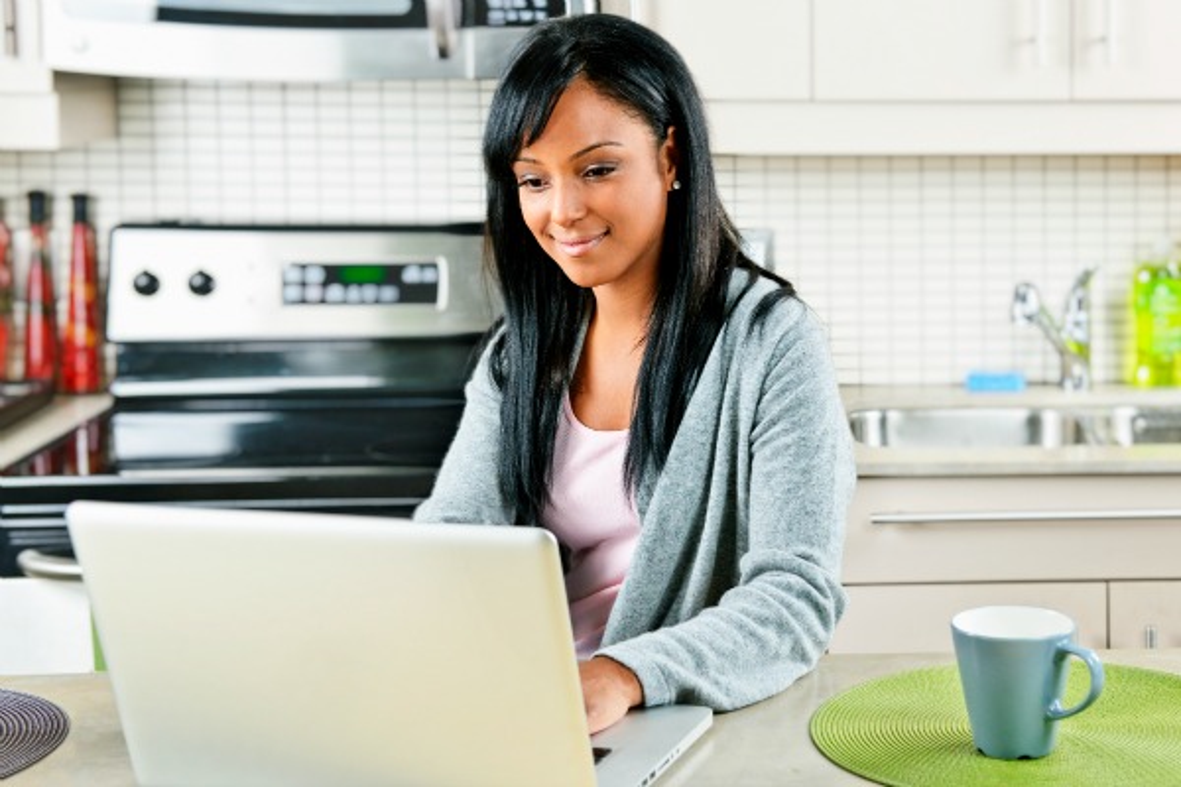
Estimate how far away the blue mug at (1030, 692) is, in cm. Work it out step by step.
Endpoints: (959, 676), (1105, 676)
True span ~ 10.4 cm
Apparent span = 1105 - 959 = 146 px
Focal length ~ 1840 px
Depth = focal length * true span / apparent span = 1840 * 10.4 / 146 = 131.1 cm
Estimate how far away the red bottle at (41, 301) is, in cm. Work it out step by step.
Endpoints: (41, 191), (41, 381)
True span ~ 33.0 cm
Apparent span = 381 - 191 = 190 px
Depth = focal length * true span / apparent span = 1840 * 33.0 / 190 = 319.6 cm
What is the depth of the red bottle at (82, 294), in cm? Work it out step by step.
Endpoints: (82, 194), (82, 394)
True span ~ 35.0 cm
Apparent span = 394 - 194 = 200 px
Depth = focal length * true span / apparent span = 1840 * 35.0 / 200 = 322.0 cm
